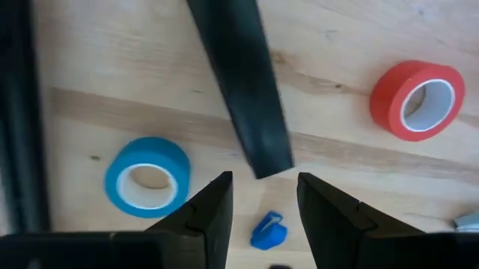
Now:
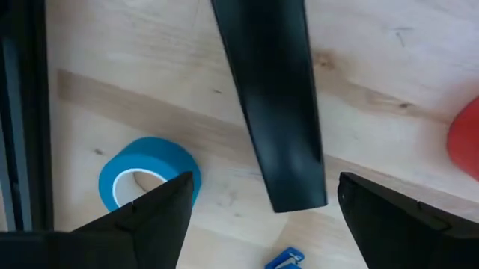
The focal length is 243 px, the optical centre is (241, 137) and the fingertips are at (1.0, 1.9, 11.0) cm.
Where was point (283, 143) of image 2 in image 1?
[257, 128]
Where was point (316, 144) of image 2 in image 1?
[282, 124]
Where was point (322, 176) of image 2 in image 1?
[288, 148]
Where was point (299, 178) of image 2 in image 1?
[270, 152]
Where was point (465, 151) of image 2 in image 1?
[381, 114]
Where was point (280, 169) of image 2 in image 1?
[255, 149]
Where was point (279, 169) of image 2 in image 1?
[254, 148]
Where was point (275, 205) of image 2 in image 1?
[256, 171]
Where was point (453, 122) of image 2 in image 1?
[371, 95]
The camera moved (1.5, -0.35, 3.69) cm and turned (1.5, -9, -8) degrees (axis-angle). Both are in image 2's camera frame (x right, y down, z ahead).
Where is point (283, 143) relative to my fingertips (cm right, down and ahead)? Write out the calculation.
Match in image 1: (257, 128)
Lens distortion: small
Without the rotation = (257, 128) rotated by (-1.5, 9, 8) degrees = (297, 139)
Shift in x = 297 - 283 = 14 px
Pixels from centre = 297 - 241 = 56 px
Depth = (focal length * move right - pixels from centre * move ahead) / shift = (243 * 1.5 - 56 * 3.69) / 14 = (364.5 - 206.64) / 14 = 157.86 / 14 = 11.3 cm
Right of the camera = (x - centre x) * depth / focal length = (283 - 241) * 11.3 / 243 = 2.0 cm
Down from the camera = (y - centre y) * depth / focal length = (143 - 137) * 11.3 / 243 = 0.3 cm
From the fingertips = (right, down, depth) - fingertips = (2.0, 0.3, 11.3) - (1.0, 1.9, 11.0) = (1.0, -1.6, 0.3) cm
Between the fingers? maybe
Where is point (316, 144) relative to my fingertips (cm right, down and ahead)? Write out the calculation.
Match in image 1: (282, 124)
Lens distortion: small
Without the rotation = (282, 124) rotated by (-1.5, 9, 8) degrees = (324, 139)
Shift in x = 324 - 316 = 8 px, too small to triangulate
Depth by eye ~ 11.4 cm
Right of the camera = (x - centre x) * depth / focal length = (316 - 241) * 11.4 / 243 = 3.5 cm
Down from the camera = (y - centre y) * depth / focal length = (144 - 137) * 11.4 / 243 = 0.3 cm
From the fingertips = (right, down, depth) - fingertips = (3.5, 0.3, 11.4) - (1.0, 1.9, 11.0) = (2.5, -1.6, 0.4) cm
Between the fingers? maybe
